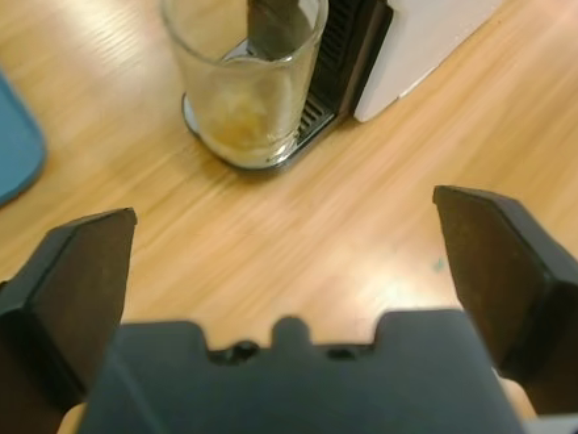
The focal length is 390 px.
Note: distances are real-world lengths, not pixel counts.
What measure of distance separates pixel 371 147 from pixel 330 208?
0.188 ft

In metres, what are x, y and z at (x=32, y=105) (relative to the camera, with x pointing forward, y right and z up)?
(0.263, -0.173, 0.075)

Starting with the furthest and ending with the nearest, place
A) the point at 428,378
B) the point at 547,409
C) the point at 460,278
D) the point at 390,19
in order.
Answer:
1. the point at 390,19
2. the point at 460,278
3. the point at 547,409
4. the point at 428,378

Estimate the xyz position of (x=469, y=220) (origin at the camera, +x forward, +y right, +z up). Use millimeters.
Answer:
(101, 46, -1)

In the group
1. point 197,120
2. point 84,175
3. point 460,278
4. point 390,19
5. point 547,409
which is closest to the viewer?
point 547,409

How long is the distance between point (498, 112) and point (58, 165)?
31.6cm

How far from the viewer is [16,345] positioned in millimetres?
71

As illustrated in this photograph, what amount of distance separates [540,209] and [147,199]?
0.878 feet

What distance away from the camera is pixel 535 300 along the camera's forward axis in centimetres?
7.4

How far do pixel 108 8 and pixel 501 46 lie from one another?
1.025ft

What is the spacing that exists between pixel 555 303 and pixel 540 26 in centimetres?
36.5

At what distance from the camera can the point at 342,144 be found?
0.280 meters

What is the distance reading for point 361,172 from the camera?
0.273 m

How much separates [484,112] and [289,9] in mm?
178

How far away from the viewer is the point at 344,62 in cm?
22.1

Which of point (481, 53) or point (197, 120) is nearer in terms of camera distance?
point (197, 120)

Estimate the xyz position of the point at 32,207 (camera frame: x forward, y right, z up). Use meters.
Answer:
(0.237, -0.158, 0.006)

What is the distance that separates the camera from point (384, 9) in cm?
18.8

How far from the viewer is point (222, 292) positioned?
231 millimetres

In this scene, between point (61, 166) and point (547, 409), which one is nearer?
point (547, 409)

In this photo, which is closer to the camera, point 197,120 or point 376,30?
point 376,30

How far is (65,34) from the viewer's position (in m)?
0.287

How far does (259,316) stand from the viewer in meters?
0.229
